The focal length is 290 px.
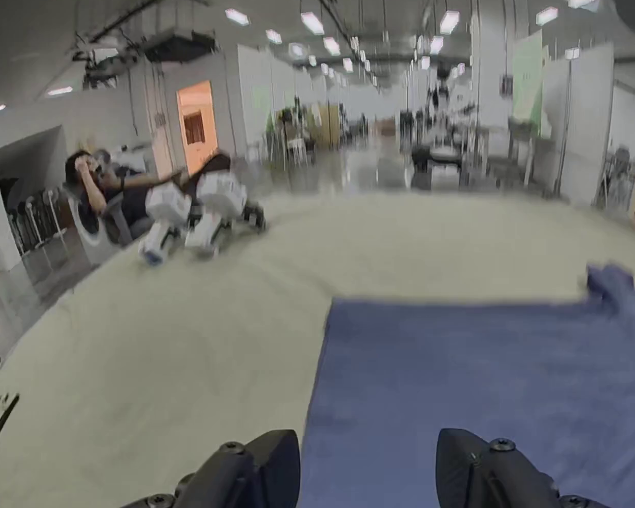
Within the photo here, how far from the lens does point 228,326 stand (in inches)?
16.41

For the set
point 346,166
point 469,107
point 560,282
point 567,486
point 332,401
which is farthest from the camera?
point 346,166

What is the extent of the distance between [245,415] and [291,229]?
1.834 ft

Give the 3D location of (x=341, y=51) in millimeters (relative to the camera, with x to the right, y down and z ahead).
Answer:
(337, -4949, 6042)

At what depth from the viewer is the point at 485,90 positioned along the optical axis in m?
4.43

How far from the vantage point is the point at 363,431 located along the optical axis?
226 millimetres

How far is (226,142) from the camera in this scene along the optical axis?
6537mm

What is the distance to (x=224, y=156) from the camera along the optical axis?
5.255 feet

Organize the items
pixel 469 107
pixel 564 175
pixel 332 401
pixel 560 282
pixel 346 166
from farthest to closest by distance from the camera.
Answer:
1. pixel 346 166
2. pixel 469 107
3. pixel 564 175
4. pixel 560 282
5. pixel 332 401

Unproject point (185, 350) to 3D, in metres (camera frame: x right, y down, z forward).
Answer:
(-0.192, 0.129, 0.376)

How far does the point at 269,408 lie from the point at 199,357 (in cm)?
14.2

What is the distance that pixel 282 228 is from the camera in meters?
0.80

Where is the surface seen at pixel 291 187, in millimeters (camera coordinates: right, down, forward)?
(-361, -904, 3945)

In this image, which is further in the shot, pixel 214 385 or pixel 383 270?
pixel 383 270

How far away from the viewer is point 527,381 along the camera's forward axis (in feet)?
0.77

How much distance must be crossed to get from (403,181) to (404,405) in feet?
12.12

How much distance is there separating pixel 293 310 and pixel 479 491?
387mm

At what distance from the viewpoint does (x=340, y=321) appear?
377mm

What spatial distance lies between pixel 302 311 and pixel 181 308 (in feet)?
0.76

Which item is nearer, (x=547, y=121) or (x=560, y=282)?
(x=560, y=282)

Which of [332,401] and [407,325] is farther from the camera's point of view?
[407,325]

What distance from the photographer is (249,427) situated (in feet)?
0.82

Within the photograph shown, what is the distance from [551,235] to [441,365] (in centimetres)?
64.0
